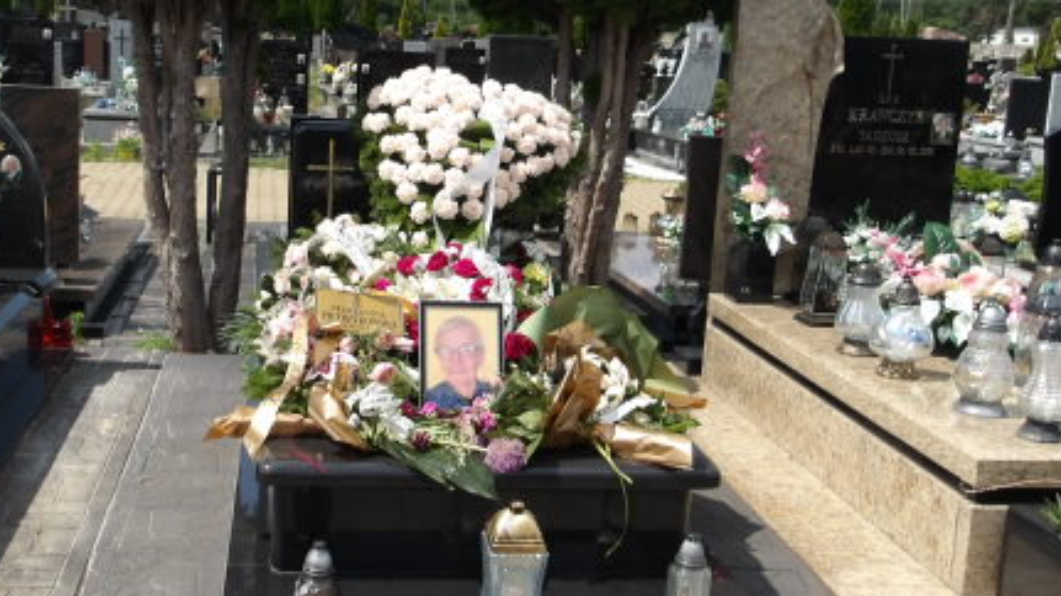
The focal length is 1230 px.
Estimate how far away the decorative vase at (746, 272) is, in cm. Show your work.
Edges: (749, 236), (749, 302)
Actual span ≈ 27.3 cm
Span in the image = 302 - 236 = 66 px
Distance from the camera = focal length · actual span / span in the image = 1230 · 27.3 / 66 = 508.8 cm
